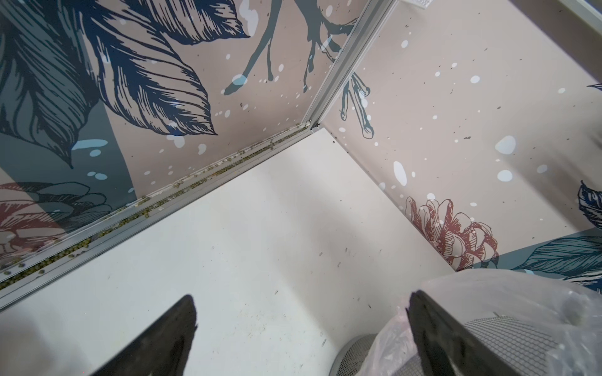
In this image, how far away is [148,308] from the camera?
25.4cm

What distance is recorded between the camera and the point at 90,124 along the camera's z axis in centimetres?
21.1

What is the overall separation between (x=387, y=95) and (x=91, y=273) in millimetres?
592

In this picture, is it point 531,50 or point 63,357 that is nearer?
point 63,357

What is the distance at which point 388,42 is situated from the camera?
451mm

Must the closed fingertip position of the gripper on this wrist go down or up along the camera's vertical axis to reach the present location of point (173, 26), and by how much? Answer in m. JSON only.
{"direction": "up", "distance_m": 0.191}

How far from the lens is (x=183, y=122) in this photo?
0.984ft

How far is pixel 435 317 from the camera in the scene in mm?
78

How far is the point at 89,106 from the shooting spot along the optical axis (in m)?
0.198

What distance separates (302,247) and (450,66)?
43.0cm

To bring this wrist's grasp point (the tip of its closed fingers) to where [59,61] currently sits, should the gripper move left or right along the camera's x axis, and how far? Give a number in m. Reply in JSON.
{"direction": "left", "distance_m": 0.184}

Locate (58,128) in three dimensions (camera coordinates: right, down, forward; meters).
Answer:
(-0.221, -0.047, 0.193)

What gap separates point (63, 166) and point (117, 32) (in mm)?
146

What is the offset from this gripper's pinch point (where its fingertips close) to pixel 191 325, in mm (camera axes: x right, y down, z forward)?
(-47, 7, -4)

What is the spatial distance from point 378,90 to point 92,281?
0.591 metres

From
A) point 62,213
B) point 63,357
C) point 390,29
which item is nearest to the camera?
point 63,357

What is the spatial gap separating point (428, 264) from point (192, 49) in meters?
0.591

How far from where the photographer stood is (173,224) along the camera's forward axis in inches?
12.22

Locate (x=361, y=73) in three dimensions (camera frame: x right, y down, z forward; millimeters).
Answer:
(150, -249, 509)

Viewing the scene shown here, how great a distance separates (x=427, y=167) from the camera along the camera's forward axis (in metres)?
0.512

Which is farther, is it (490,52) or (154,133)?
(490,52)

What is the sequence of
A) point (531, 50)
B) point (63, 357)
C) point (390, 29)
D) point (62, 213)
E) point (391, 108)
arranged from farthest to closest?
point (391, 108) → point (390, 29) → point (531, 50) → point (62, 213) → point (63, 357)

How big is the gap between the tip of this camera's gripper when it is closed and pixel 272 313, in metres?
0.251

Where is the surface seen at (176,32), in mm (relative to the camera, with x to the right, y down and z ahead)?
(-121, -139, 208)

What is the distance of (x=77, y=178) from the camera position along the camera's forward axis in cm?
24.2

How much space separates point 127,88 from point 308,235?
0.322 meters

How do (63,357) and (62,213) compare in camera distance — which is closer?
(63,357)
